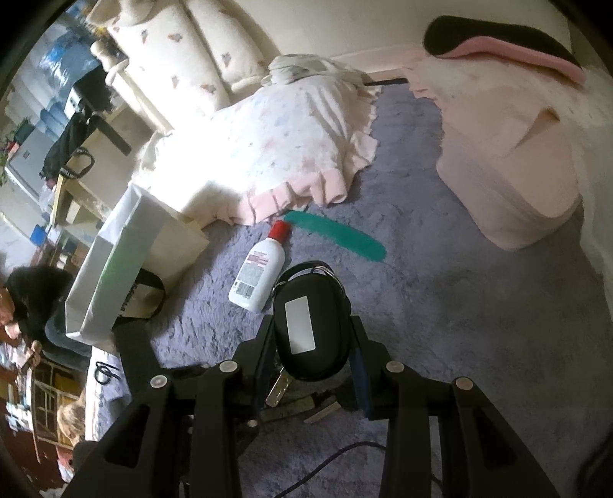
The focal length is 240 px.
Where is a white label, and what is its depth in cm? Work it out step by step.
Position in the image: (303, 317)
Endpoints: (286, 327), (311, 323)
Apparent size = √((311 − 286)² + (327 − 323)²) = 25 px
Physical size ≈ 1.2 cm
Depth = focal length × physical size ÷ apparent size = 240 × 1.2 ÷ 25 = 11.5 cm
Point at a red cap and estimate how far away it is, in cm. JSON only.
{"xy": [279, 231], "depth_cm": 30.6}
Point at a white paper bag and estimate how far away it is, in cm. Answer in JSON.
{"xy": [115, 259], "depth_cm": 26.9}
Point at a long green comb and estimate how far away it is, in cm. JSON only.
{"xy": [338, 238], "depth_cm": 28.1}
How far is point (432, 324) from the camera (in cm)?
20.0
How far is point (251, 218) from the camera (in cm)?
35.3
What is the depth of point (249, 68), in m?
0.441
